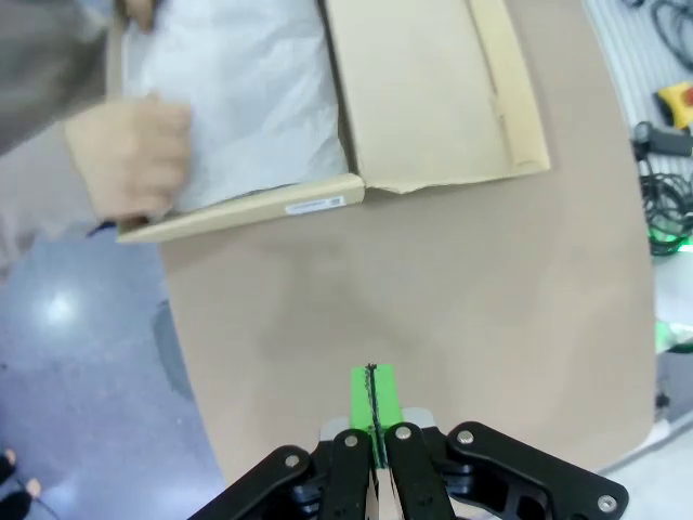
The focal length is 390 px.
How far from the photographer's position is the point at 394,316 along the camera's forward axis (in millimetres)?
415

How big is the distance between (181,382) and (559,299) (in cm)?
86.8

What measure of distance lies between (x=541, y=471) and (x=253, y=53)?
362 millimetres

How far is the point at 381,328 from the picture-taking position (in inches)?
16.36

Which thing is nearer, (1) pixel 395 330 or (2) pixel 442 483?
(2) pixel 442 483

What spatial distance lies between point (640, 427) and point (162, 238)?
0.662 metres

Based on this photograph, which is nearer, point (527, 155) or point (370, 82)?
point (370, 82)

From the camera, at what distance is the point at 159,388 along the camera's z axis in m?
1.305

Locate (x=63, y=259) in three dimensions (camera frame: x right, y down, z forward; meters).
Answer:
(-1.159, -0.090, 1.259)

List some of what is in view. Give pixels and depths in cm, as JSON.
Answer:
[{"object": "box", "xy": [433, 99], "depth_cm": 32.9}]

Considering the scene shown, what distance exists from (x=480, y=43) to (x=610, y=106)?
0.188m

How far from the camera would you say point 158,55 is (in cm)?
28.4

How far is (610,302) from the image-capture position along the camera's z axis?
41.6 centimetres

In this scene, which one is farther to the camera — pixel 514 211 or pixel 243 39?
pixel 514 211

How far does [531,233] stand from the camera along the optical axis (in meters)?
0.408

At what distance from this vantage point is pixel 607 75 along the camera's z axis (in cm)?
38.6

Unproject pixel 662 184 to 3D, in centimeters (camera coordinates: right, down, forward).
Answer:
(50.4, -15.9, 48.7)

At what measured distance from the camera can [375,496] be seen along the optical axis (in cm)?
8.5
